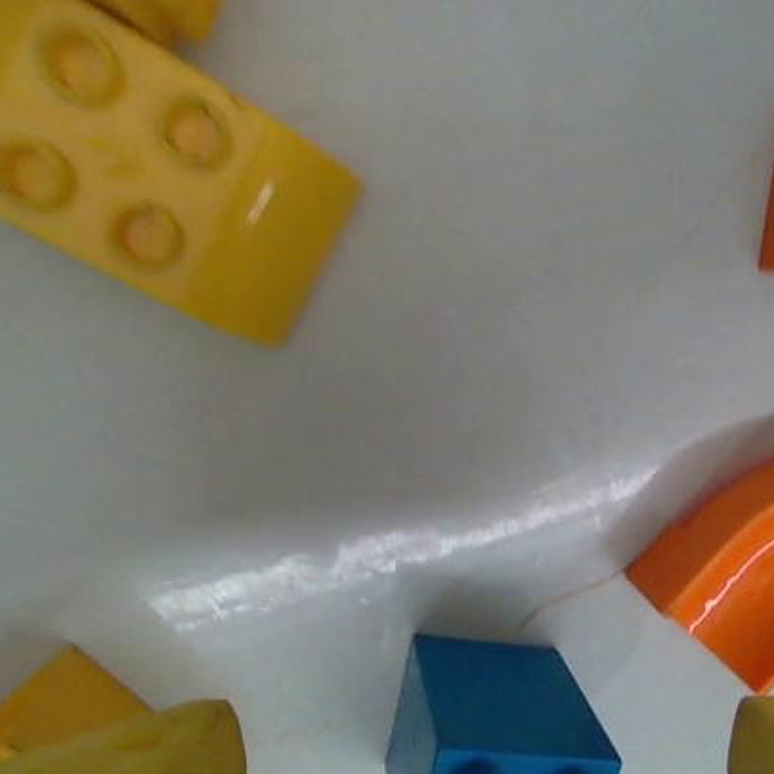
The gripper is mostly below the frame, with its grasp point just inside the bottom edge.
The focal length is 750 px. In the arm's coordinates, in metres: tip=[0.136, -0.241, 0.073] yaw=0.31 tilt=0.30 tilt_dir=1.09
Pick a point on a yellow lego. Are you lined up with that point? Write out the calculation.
Yellow lego: at (54, 115)
Spot straight below the gripper: (420, 567)
Gap right in the image ≈ -0.050 m
Gap up in the image ≈ 0.078 m
Image right, in the arm's axes = (cos(yaw), sin(yaw)) = (cos(0.31), sin(0.31)) = (0.952, 0.305)
Image up, in the arm's axes = (-sin(yaw), cos(yaw)) = (-0.305, 0.952)
Move = gap right × image right + gap up × image up = -0.050 × (0.952, 0.305) + 0.078 × (-0.305, 0.952) = (-0.071, 0.059) m
Target = tip + move = (0.136, -0.241) + (-0.071, 0.059) = (0.065, -0.182) m
Length of the move = √((-0.071)² + 0.059²) = 0.092 m
Lined up (within 0.02 m)? 0.092 ≥ 0.02, so no
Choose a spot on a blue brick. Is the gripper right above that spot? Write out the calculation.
Blue brick: at (503, 763)
Spot straight below the gripper: (420, 567)
Gap right in the image ≈ 0.007 m
Gap up in the image ≈ -0.019 m
Image right, in the arm's axes = (cos(yaw), sin(yaw)) = (cos(0.31), sin(0.31)) = (0.952, 0.305)
Image up, in the arm's axes = (-sin(yaw), cos(yaw)) = (-0.305, 0.952)
Move = gap right × image right + gap up × image up = 0.007 × (0.952, 0.305) + (-0.019) × (-0.305, 0.952) = (0.012, -0.016) m
Target = tip + move = (0.136, -0.241) + (0.012, -0.016) = (0.148, -0.257) m
Length of the move = √(0.012² + (-0.016)²) = 0.02000 m
Lined up (within 0.02 m)? 0.02000 ≥ 0.02, so no
